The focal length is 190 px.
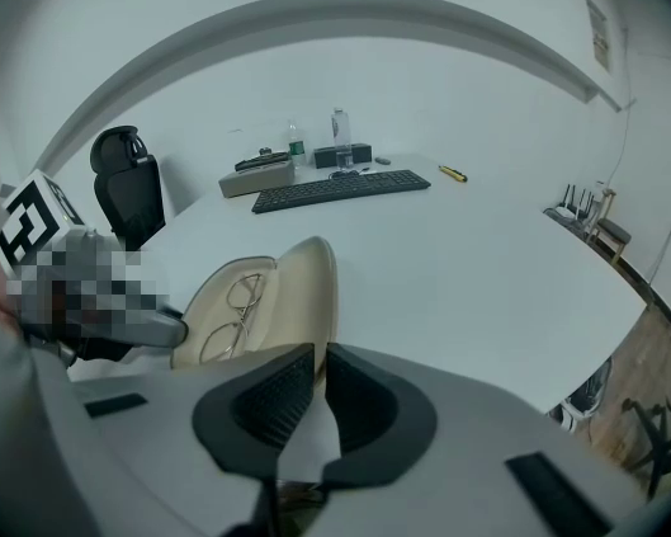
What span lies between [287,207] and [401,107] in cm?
79.0

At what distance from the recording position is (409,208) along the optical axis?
0.346 m

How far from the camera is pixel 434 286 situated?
0.200m

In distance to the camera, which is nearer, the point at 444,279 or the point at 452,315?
the point at 452,315

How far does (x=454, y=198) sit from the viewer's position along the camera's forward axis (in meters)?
0.368

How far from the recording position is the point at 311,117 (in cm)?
69.9

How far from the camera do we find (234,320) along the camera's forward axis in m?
0.177

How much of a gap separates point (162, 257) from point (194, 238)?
0.081 meters

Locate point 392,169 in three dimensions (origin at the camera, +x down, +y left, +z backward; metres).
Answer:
(-0.338, -0.201, -0.596)

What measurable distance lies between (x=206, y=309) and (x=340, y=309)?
0.145m

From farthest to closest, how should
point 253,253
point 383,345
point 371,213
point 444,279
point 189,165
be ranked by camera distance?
point 189,165
point 371,213
point 253,253
point 444,279
point 383,345

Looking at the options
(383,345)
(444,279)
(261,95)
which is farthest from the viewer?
(261,95)

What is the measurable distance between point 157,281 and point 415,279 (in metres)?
0.397

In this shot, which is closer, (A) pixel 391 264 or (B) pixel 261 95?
(A) pixel 391 264

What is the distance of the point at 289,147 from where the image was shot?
730 millimetres

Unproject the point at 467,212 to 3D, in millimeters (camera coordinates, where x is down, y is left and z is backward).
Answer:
(-102, -253, -316)

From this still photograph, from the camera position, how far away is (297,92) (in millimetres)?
619

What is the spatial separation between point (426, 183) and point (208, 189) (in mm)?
1023

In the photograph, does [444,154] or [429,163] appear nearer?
[429,163]

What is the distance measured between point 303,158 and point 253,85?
411mm

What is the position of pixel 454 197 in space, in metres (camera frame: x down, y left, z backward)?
(-0.154, -0.269, -0.373)

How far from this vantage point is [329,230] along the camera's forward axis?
1.032 feet

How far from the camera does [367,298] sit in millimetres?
199
